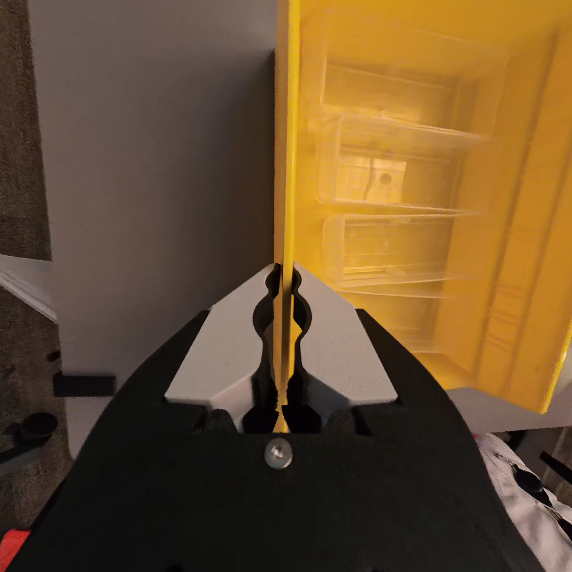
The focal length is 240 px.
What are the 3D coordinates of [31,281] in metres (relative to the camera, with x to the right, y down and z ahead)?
(-0.370, -0.006, 0.348)

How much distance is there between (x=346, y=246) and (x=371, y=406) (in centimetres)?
17.8

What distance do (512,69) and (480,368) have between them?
244 mm

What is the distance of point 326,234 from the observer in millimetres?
216

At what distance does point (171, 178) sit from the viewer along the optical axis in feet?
0.605

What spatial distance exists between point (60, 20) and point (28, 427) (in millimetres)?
1249

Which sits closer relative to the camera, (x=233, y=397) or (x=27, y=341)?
(x=233, y=397)

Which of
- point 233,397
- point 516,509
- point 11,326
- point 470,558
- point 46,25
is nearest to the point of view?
point 470,558

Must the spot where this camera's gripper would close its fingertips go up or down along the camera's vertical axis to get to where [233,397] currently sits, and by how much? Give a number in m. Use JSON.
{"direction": "down", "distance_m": 0.045}

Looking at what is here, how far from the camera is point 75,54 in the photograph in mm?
156

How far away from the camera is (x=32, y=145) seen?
2.342ft

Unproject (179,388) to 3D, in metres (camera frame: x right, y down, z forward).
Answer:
(-0.030, 0.029, 0.067)

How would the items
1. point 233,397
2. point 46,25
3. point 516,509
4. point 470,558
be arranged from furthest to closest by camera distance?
1. point 516,509
2. point 46,25
3. point 233,397
4. point 470,558

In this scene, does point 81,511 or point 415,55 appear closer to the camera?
point 81,511

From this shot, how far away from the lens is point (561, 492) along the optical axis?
1.780 m

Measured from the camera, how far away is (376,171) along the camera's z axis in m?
0.209

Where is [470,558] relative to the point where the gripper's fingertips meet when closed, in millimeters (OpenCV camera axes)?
(30, 57, -115)

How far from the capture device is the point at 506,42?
0.171m

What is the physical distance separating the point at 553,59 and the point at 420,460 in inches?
10.88

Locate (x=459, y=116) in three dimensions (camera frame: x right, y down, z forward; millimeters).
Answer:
(148, -145, 205)

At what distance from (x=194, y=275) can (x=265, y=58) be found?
0.570ft

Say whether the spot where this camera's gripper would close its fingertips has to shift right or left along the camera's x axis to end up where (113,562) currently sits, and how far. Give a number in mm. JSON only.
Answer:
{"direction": "left", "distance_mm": 27}

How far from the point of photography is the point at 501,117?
0.197 meters

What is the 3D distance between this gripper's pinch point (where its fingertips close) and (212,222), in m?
0.085

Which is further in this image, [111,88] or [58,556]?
[111,88]

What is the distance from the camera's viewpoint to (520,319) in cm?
19.2

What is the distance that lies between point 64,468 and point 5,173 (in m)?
1.110
